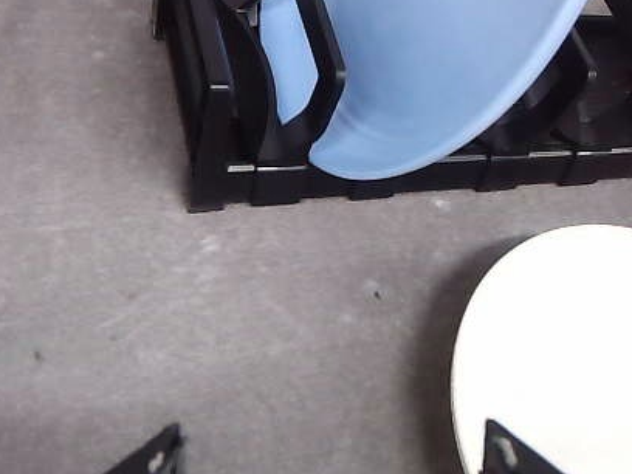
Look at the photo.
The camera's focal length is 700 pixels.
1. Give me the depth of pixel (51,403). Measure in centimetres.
The depth is 26.5 centimeters.
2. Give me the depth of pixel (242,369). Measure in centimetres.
The depth is 29.1 centimeters.
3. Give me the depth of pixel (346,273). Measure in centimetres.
The depth is 33.0 centimeters.
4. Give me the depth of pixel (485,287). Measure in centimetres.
The depth is 31.4 centimeters.
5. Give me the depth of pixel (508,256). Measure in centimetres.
The depth is 32.6 centimeters.
